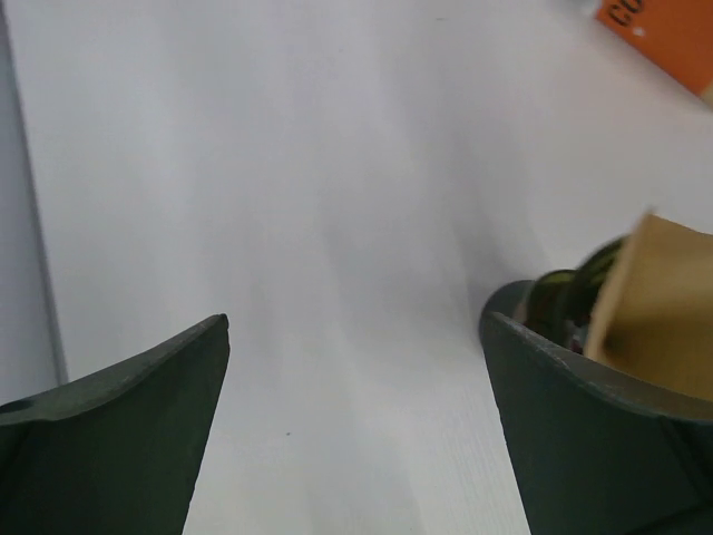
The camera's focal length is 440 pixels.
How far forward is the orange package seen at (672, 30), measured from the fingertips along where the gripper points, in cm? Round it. Still 33 cm.
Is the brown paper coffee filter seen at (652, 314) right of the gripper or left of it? Right for the brown paper coffee filter seen at (652, 314).
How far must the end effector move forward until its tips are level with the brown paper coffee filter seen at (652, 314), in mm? The brown paper coffee filter seen at (652, 314) is 39 mm ahead.
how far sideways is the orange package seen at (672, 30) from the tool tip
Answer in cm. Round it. For the orange package seen at (672, 30): 28 cm to the right.
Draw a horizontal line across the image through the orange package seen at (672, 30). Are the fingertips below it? Yes.
